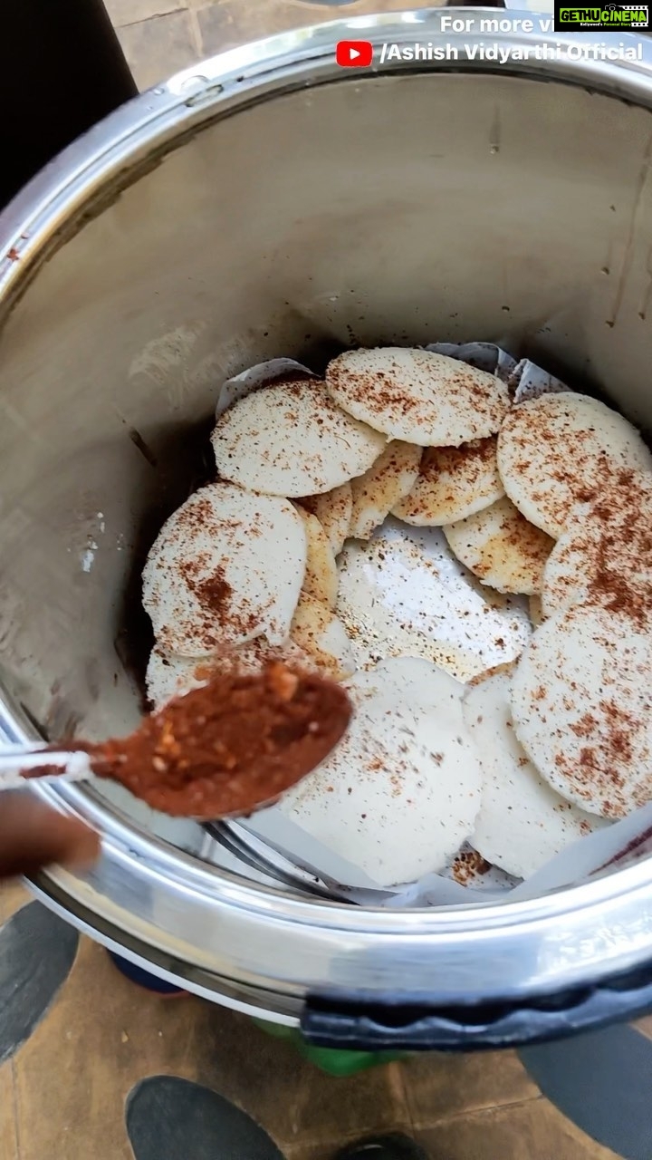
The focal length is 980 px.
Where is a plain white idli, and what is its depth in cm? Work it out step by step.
Pixel: (395, 775)
Edges: (367, 873), (427, 662)
Apparent size = √((427 - 367)² + (873 - 662)²) = 219 px
Real size ≈ 7.5 cm
Distance = focal length × real size / apparent size = 980 × 7.5 / 219 = 33.6 cm
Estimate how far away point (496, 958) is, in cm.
22.0
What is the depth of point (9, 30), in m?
0.35
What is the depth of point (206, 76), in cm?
31.0
